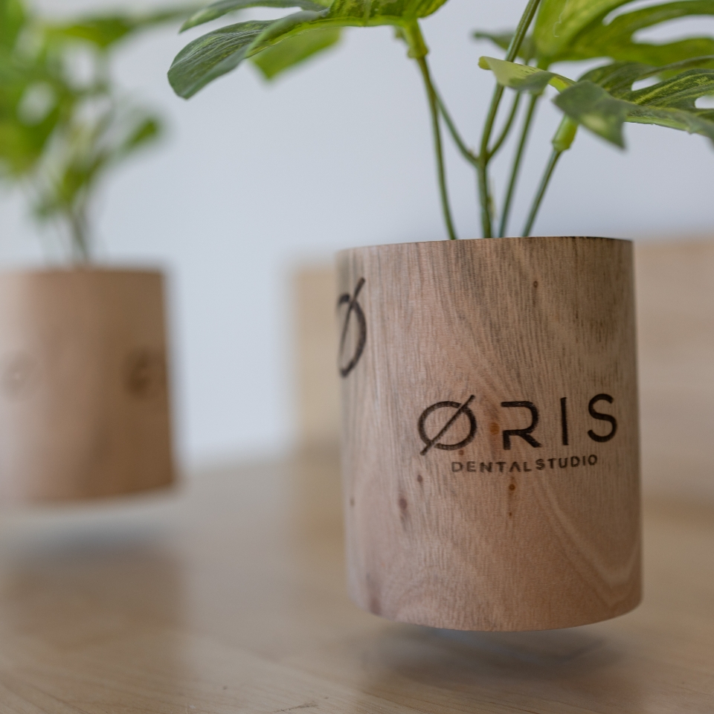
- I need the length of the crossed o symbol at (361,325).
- 2.9 centimetres
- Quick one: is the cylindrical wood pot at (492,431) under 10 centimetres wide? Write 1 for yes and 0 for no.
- 1
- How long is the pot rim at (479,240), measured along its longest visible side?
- 7.8 centimetres
